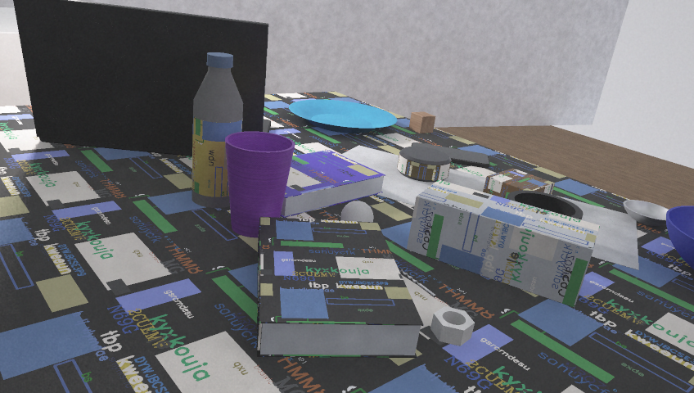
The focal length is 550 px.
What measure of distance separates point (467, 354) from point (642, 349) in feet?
0.581

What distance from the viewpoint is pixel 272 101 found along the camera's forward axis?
1261mm

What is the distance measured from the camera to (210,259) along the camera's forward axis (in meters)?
0.568

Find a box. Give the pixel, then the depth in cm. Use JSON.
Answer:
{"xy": [503, 240], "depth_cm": 58.4}

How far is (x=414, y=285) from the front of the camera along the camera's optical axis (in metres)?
0.571

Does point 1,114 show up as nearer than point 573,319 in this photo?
No

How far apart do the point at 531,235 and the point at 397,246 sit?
155 millimetres

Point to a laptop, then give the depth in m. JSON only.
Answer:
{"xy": [132, 72], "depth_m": 0.779}

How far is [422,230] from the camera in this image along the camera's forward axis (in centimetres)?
62.7

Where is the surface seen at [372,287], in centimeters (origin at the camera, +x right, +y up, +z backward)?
(2.3, -8.2, -49.2)

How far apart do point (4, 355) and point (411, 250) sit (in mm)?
408

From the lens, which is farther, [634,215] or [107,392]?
[634,215]

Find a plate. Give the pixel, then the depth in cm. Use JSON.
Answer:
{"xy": [342, 115], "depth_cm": 119.6}

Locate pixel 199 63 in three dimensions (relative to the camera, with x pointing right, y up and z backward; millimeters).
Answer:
(-209, 188, -776)

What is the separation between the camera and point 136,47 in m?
0.761

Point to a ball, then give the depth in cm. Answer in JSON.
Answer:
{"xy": [357, 212], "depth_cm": 64.5}

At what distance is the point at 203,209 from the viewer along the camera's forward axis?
67.9cm

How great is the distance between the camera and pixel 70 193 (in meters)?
0.674

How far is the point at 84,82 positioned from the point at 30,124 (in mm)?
188

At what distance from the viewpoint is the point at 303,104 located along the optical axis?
1183 mm

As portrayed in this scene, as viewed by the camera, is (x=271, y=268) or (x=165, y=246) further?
(x=165, y=246)
